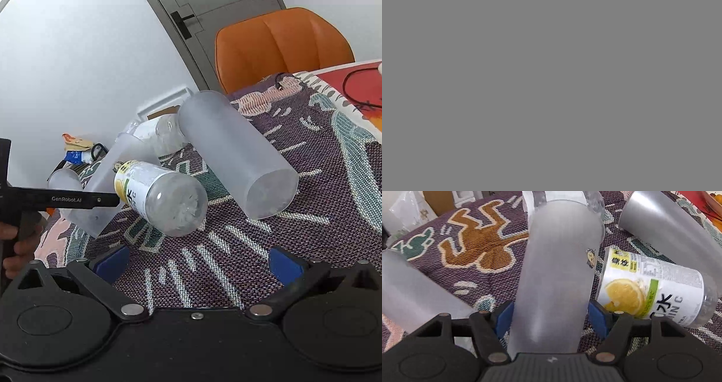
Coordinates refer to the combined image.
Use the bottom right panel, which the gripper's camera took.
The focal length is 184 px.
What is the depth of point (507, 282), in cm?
21.1
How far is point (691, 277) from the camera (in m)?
0.135
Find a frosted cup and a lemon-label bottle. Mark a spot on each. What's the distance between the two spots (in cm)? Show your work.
Frosted cup: at (555, 268), depth ≈ 13.8 cm
Lemon-label bottle: at (652, 290), depth ≈ 13.8 cm
Gap across the image ≈ 8.4 cm
Depth gap = 13.8 - 13.8 = 0.0 cm
Distance = sqrt(gap across the image^2 + depth gap^2) = sqrt(8.4^2 + 0.0^2) = 8.4 cm
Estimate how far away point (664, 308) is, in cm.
13.6
